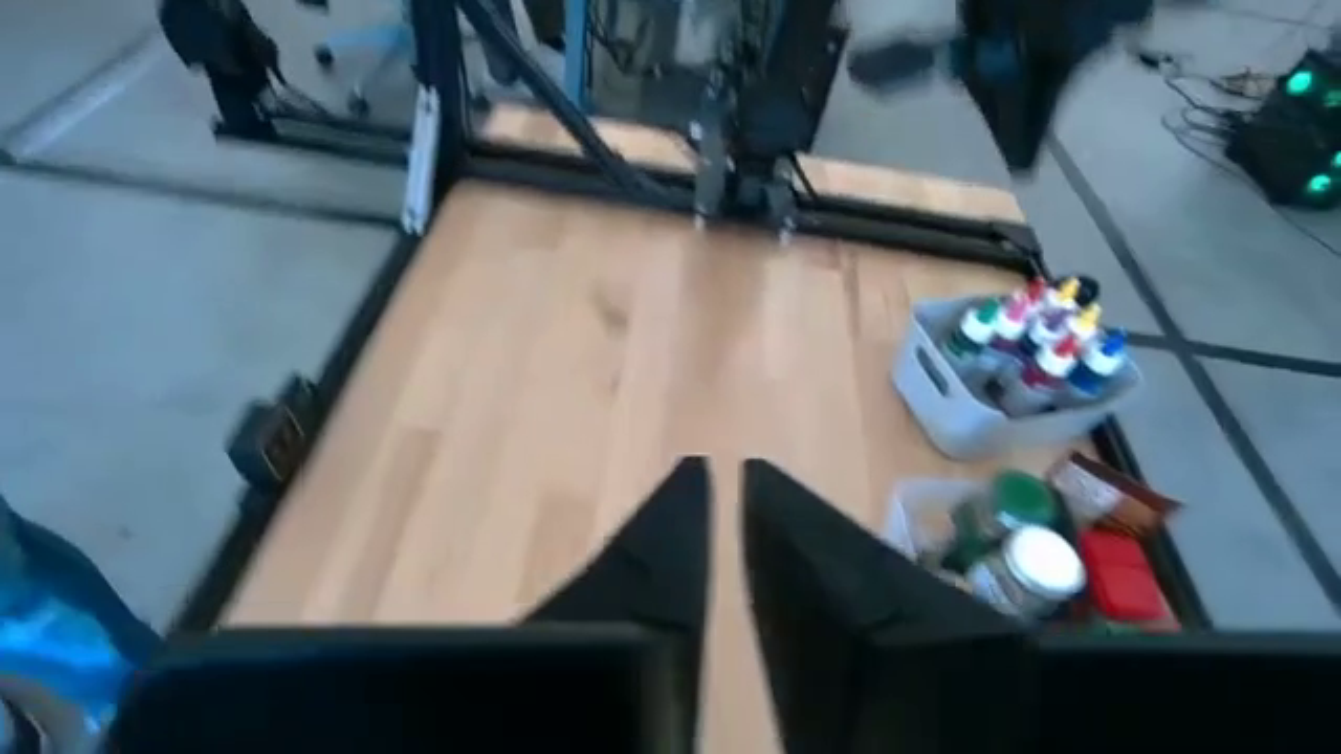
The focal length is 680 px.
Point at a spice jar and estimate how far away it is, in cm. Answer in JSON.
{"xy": [1027, 577], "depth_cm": 44.5}
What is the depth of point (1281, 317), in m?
2.344
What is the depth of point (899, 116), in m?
2.939
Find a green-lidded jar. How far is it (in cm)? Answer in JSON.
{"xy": [1017, 503], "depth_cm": 47.8}
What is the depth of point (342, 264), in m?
1.887
